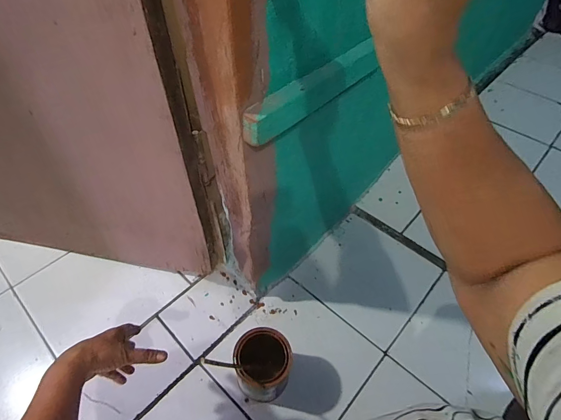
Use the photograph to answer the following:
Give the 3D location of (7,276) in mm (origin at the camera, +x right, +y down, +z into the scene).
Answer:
(-664, 163, 763)

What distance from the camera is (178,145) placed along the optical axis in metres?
0.487

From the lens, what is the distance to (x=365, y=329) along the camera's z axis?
0.774m

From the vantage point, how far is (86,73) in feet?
1.430

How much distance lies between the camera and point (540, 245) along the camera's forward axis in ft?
0.876

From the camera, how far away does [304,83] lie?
1.524ft

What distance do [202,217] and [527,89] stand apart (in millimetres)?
1433

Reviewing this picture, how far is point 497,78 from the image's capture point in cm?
144.4

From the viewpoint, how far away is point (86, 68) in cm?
42.9

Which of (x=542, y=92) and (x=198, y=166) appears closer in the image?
(x=198, y=166)

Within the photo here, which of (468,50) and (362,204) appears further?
(468,50)

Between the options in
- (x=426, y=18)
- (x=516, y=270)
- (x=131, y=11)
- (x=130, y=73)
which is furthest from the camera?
(x=130, y=73)

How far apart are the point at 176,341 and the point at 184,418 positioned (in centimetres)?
15.0

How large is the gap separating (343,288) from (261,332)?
11.83 inches

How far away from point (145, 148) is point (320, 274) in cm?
54.6

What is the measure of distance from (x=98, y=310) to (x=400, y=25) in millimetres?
790

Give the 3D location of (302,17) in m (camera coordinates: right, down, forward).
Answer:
(0.025, -0.230, 0.410)

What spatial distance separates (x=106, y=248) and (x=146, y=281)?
12.6 centimetres

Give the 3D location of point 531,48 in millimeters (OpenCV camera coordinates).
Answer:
(1101, -707, 1541)

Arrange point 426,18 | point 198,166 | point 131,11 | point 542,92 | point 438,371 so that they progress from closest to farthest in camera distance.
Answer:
point 426,18
point 131,11
point 198,166
point 438,371
point 542,92

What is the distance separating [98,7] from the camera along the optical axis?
1.191 feet

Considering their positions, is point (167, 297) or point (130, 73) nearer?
point (130, 73)

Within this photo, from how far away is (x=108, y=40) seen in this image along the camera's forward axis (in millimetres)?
389
